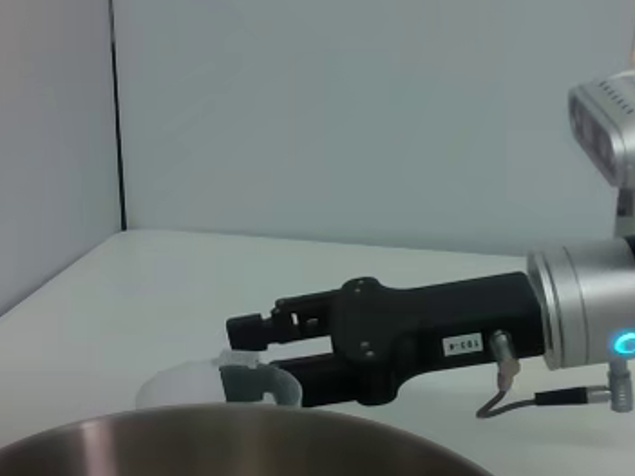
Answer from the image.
Tell me how far into the scene the point at [190, 199] sits, measured from the camera. In m, please. Just the number.

0.907

Could you estimate how far the point at [596, 42] is from the camera? In m, please. Just the number.

0.806

How far would I have to move to get from the point at [596, 42] to the point at [322, 78] in a straight line? In m, please. Just the number.

0.200

How far back from the lens is the point at [257, 40]? In m, please. Just the number.

0.853

Depth estimate for the point at [322, 78], please. In m, please. Just the number.

0.852

From the camera, how far is the point at [315, 194]? In m, please. Just the number.

0.883

How far does the point at [625, 33] lie from the point of view of this shot? In m, please. Just the number.

0.801

Need depth of the point at [9, 238] from the camera. In m, please. Just the number.

0.747

